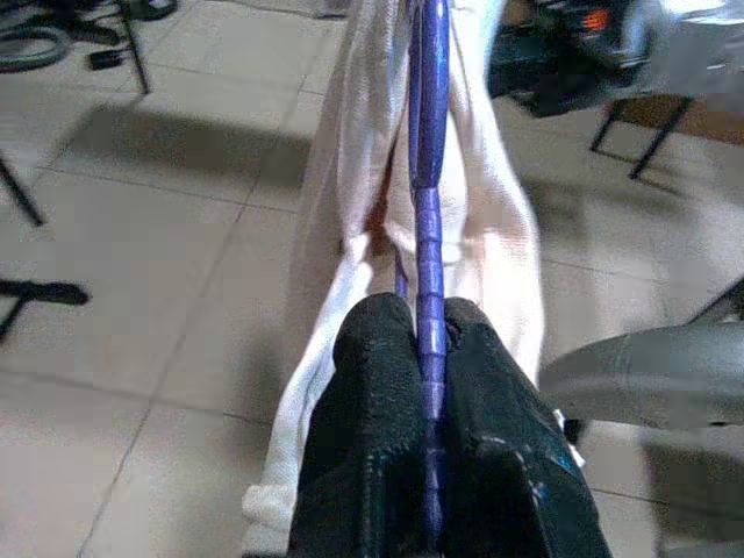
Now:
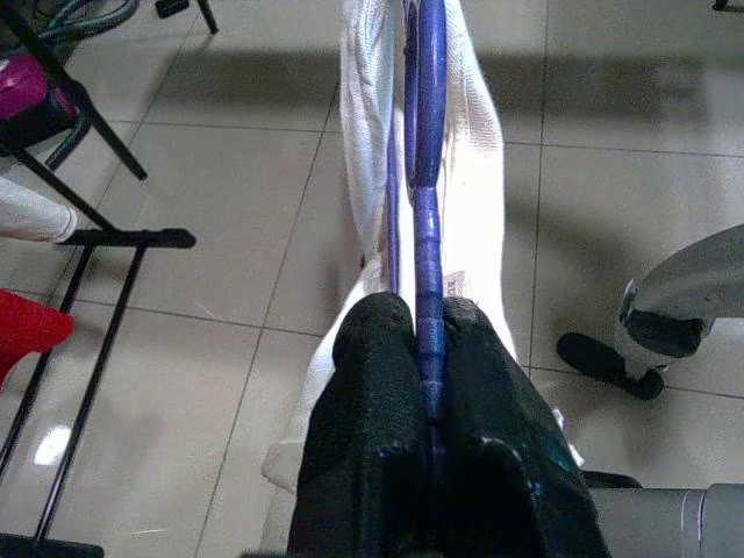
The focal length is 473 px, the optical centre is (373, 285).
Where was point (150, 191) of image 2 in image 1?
[45, 240]
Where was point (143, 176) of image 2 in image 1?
[40, 222]
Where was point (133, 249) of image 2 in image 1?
[11, 300]
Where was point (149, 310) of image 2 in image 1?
[20, 370]
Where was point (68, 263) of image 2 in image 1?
out of view
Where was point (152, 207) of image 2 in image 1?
[44, 257]
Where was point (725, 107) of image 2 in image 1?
[601, 231]
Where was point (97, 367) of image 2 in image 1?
out of view
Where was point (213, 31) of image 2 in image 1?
[145, 92]
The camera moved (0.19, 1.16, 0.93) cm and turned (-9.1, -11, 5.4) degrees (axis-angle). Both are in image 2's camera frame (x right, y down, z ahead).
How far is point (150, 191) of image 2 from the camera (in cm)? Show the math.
In image 1: (45, 240)
Lens distortion: small
With the camera's turn undone = (45, 240) rotated by (9.1, 11, -5.4) degrees = (154, 196)
Disparity in y = 196 − 191 = 5 px, too small to triangulate
Depth ≈ 114.3 cm
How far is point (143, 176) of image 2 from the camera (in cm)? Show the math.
In image 1: (40, 222)
Lens distortion: small
With the camera's turn undone = (40, 222) rotated by (9.1, 11, -5.4) degrees = (147, 180)
Disparity in x = 147 − 143 = 4 px, too small to triangulate
Depth ≈ 115.6 cm
